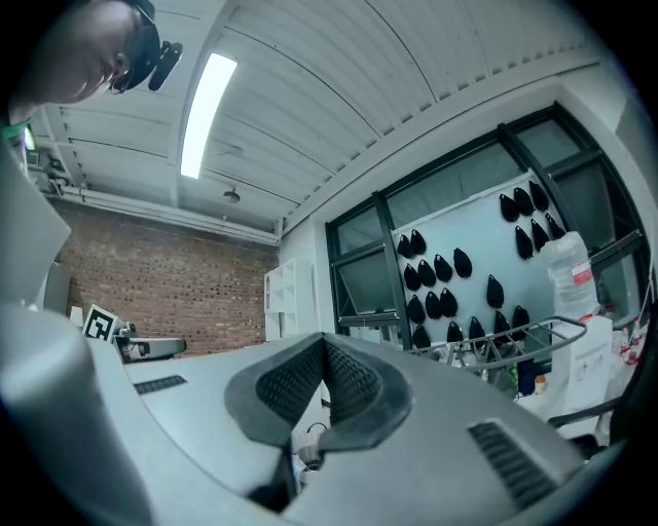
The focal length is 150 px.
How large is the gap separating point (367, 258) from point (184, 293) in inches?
103.40

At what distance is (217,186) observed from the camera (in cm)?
182.7

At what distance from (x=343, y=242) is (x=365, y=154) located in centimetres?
129.1

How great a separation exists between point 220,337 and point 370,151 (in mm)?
3215

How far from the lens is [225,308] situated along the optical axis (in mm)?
2110

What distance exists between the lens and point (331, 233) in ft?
8.178

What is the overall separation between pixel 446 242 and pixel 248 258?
2873mm

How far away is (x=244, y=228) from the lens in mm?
2272

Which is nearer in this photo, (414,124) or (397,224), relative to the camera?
(414,124)

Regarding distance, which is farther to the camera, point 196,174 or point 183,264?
point 183,264

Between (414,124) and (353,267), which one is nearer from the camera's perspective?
(414,124)

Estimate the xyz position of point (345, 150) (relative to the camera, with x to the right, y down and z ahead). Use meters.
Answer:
(0.233, -1.260, 1.603)

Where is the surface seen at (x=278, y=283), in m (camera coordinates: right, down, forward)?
(-0.701, 0.363, 2.214)

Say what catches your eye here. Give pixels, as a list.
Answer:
- rack [524,340]

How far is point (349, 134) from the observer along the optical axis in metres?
1.401

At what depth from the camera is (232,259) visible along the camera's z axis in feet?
7.923

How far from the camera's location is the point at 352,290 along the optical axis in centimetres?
219.9

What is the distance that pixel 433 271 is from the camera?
131.3 cm
